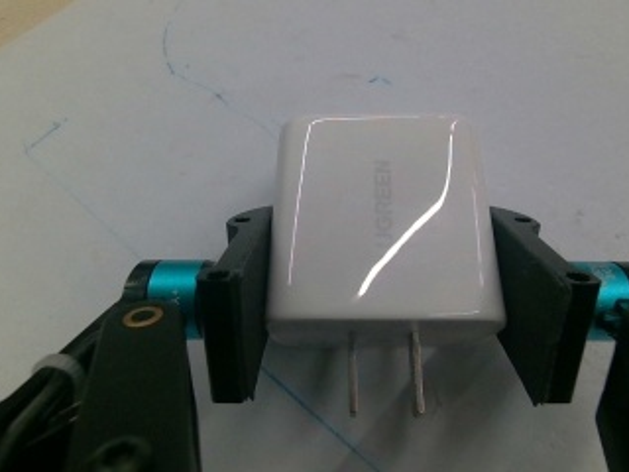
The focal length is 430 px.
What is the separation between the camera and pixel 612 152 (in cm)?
11.8

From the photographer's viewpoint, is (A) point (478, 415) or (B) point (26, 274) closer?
(A) point (478, 415)

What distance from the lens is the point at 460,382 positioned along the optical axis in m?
0.086

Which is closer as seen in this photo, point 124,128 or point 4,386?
point 4,386

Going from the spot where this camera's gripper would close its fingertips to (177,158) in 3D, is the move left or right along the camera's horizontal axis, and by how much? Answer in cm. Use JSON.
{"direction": "left", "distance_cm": 5.7}

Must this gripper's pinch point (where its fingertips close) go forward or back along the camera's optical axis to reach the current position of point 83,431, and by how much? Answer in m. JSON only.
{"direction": "back", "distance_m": 0.062}

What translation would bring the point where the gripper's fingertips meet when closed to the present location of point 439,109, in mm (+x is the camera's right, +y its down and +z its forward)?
(22, -47, 17)

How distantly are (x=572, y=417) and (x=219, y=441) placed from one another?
71 millimetres

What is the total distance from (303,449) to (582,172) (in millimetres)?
104

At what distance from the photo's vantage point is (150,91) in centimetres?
14.3

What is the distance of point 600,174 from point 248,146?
10.2 cm

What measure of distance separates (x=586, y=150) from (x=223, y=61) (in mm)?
118

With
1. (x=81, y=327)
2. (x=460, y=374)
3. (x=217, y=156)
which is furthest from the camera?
(x=217, y=156)

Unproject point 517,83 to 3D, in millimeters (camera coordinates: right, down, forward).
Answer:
(65, -49, 132)

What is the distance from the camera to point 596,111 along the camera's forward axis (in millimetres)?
125

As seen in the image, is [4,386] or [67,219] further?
[67,219]

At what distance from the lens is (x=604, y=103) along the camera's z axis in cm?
12.6

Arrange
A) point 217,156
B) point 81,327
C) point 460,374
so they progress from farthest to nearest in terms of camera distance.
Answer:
point 217,156 → point 81,327 → point 460,374

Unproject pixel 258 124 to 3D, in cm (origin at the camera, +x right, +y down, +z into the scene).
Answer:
(-1.7, -3.4, 13.3)

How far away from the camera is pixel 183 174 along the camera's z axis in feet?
0.416

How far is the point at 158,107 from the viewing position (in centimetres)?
14.0

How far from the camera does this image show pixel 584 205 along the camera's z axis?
0.364ft

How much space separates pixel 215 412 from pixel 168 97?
0.101 meters

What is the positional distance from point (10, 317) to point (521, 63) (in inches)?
6.53

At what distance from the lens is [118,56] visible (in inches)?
6.00

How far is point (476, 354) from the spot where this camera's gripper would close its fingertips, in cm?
3.6

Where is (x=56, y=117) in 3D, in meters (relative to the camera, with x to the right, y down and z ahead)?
(-0.083, -0.038, 0.142)
